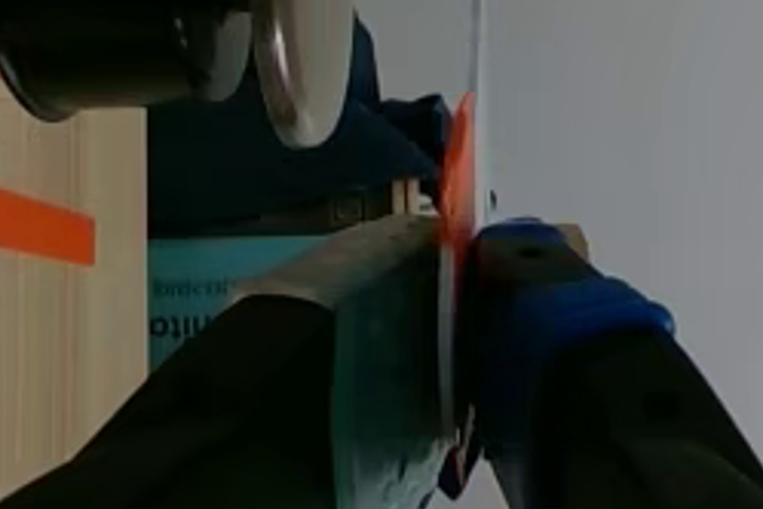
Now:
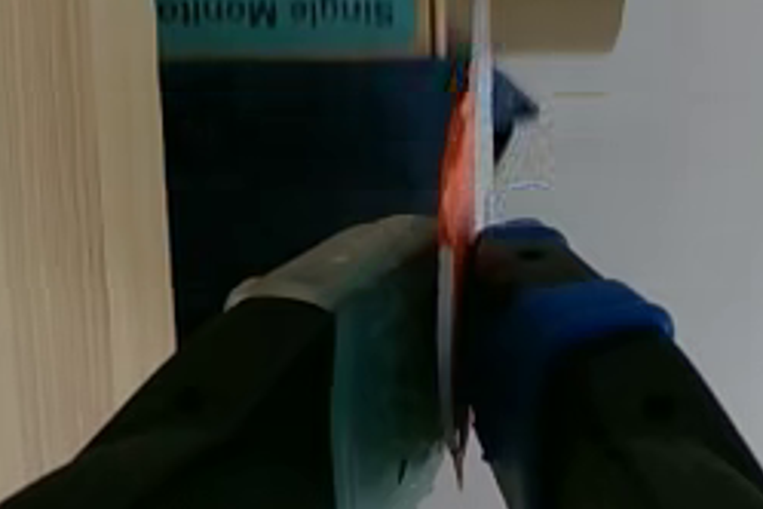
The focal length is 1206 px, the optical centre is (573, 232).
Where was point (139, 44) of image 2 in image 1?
[131, 351]
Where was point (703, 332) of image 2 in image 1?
out of view
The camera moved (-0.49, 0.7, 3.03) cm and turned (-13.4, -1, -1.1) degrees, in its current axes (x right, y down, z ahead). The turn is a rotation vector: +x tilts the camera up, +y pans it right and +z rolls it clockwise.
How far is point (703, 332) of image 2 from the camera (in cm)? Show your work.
In image 1: out of view, so can't triangulate
Estimated depth: about 183.4 cm
